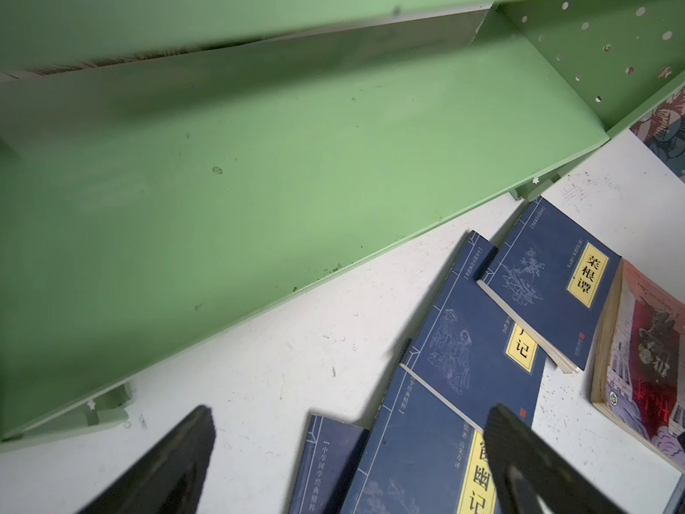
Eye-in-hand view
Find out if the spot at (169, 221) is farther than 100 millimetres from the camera Yep
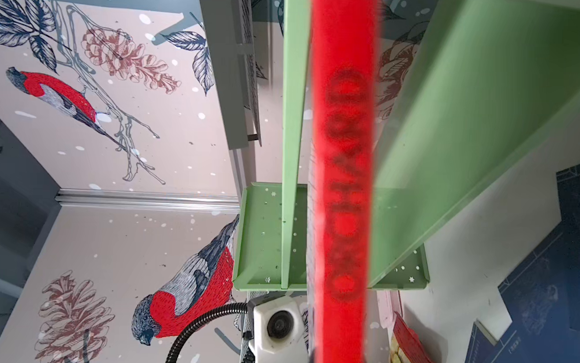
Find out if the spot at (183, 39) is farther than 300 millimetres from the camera Yep
